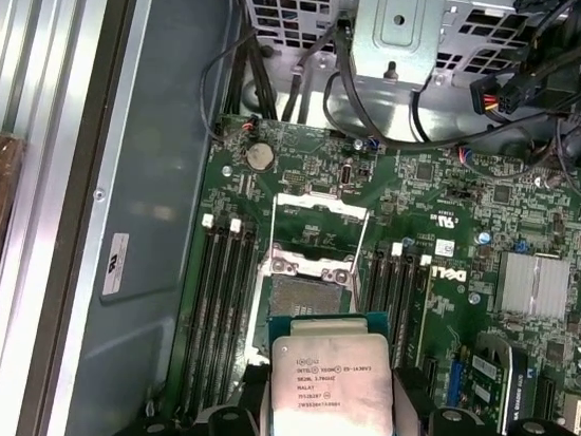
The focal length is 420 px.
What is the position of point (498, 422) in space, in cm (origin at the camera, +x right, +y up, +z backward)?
(11.4, -11.3, -22.6)

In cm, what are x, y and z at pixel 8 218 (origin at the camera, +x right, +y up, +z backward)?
(-23.6, 0.0, -35.1)

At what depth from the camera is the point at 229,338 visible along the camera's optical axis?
1.001 feet

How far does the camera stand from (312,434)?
0.462ft

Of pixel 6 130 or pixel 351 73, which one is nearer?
pixel 351 73

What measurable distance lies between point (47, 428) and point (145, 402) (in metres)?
0.137

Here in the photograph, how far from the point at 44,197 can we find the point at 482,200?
0.350m

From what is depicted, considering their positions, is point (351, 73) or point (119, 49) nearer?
point (119, 49)

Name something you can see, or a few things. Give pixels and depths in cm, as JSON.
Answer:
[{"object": "socket", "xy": [307, 294], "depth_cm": 30.4}, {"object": "chip", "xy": [332, 395], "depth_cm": 14.3}]

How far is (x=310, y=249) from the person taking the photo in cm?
30.9

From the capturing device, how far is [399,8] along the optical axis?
9.23 inches

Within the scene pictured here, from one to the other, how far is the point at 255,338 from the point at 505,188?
21.5cm

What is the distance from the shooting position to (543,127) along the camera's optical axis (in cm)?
29.8

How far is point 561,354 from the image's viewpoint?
294 millimetres

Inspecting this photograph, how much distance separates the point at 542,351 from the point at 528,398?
3.5 cm

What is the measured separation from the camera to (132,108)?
7.24 inches

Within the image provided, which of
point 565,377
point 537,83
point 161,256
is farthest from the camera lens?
point 565,377

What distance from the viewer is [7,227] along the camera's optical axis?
0.350 meters
